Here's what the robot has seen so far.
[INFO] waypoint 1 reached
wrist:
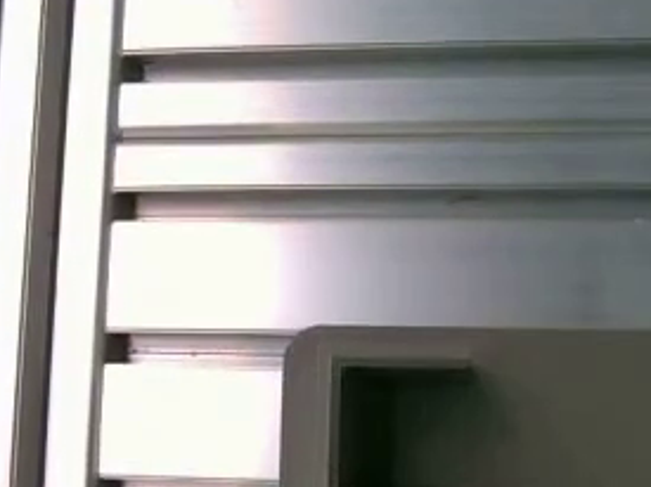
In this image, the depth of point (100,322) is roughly 10 inches.
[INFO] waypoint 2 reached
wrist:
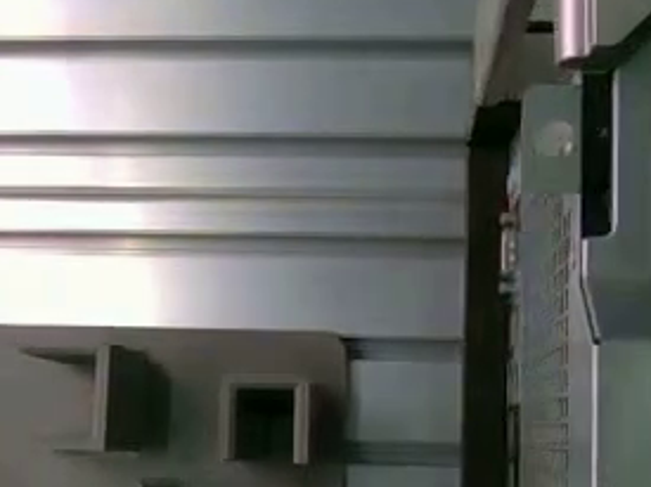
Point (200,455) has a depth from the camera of 14 inches.
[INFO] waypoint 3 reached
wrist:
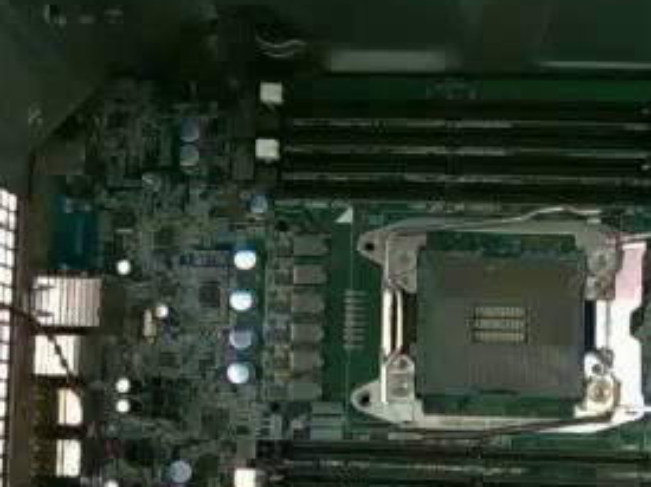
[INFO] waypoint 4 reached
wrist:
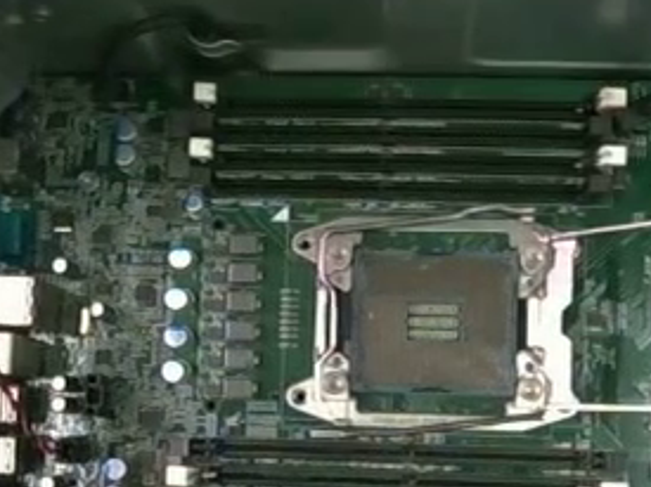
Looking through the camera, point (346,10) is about 12 inches away.
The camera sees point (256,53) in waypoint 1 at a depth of 10 inches.
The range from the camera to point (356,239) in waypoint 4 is 13 inches.
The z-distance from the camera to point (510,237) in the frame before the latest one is 13 inches.
